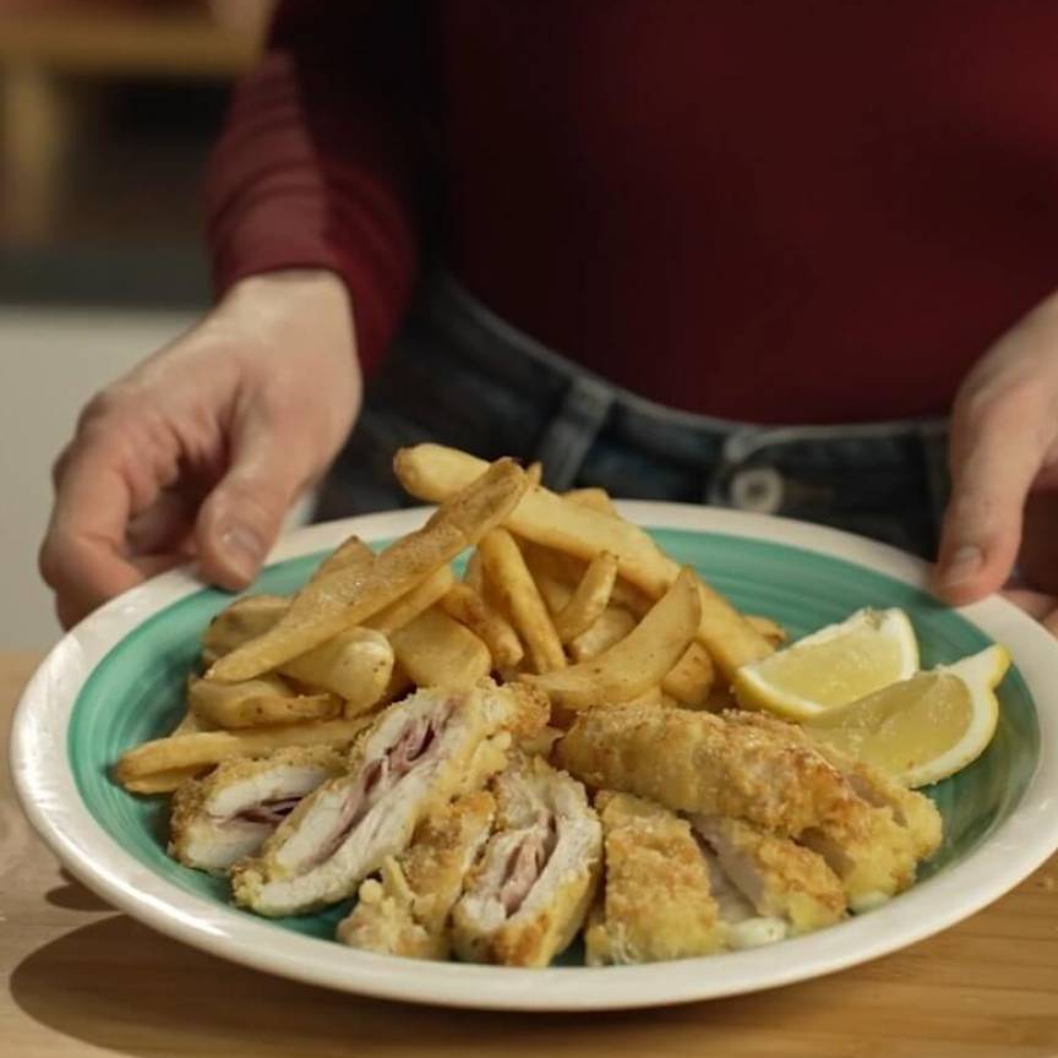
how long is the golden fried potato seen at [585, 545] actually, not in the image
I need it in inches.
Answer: 4.5 inches
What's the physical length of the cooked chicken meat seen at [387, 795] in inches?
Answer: 3.3 inches
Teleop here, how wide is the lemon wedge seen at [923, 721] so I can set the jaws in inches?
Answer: 1.1 inches
